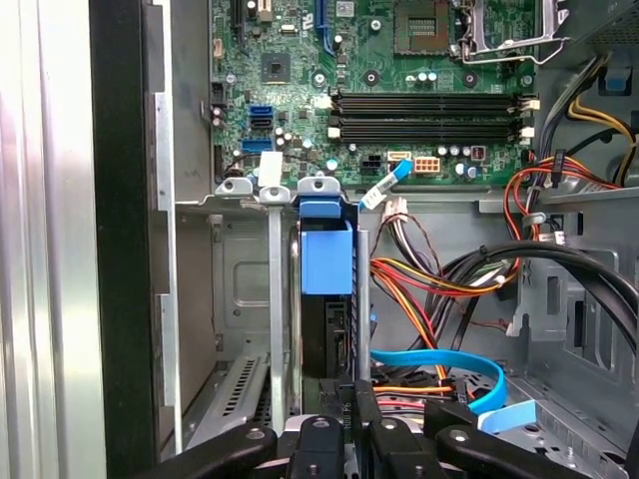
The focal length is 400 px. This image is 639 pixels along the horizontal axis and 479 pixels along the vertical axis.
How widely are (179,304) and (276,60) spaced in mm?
196

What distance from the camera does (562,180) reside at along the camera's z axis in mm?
279

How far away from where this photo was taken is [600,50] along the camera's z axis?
0.284 meters

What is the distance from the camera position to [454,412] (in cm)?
12.3

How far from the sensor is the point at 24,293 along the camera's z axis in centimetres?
32.4

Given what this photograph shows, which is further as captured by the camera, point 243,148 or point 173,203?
point 243,148

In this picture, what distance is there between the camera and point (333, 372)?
0.172 meters

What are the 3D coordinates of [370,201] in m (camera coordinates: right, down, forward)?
(0.033, -0.028, 0.255)

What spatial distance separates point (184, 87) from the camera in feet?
0.806

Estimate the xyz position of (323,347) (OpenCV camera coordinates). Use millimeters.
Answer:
(2, 45, 171)

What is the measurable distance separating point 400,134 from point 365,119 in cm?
2.9

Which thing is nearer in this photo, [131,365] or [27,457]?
[131,365]

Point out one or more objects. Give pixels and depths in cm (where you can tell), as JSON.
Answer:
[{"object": "disk", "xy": [327, 256], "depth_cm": 16.5}, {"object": "thin blue cable", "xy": [449, 362]}]

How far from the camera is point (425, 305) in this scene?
27.6cm

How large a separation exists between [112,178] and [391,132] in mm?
212

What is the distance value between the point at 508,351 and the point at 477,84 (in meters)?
0.220

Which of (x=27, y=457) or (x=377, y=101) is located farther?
(x=27, y=457)

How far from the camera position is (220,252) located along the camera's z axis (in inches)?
12.65
